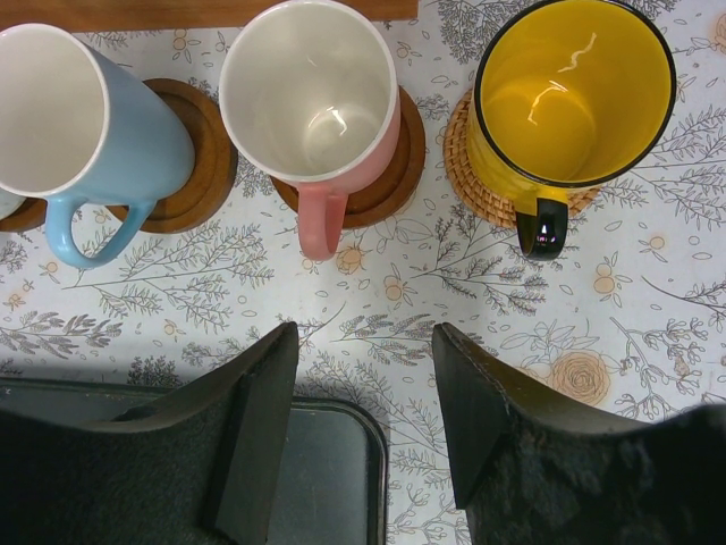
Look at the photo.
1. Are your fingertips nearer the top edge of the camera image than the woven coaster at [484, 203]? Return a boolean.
False.
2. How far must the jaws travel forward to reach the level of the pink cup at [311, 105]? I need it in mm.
184 mm more.
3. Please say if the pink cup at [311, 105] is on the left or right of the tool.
For the pink cup at [311, 105], it's left.
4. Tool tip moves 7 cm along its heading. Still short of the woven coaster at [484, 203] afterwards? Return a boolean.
true
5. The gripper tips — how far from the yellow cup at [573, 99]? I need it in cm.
roughly 22.1 cm
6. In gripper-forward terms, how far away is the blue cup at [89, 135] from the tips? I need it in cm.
About 16.6 cm along the axis.
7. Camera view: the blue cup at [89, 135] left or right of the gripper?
Left, I think.
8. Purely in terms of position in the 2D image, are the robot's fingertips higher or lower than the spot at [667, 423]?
The robot's fingertips are higher in the 2D image.
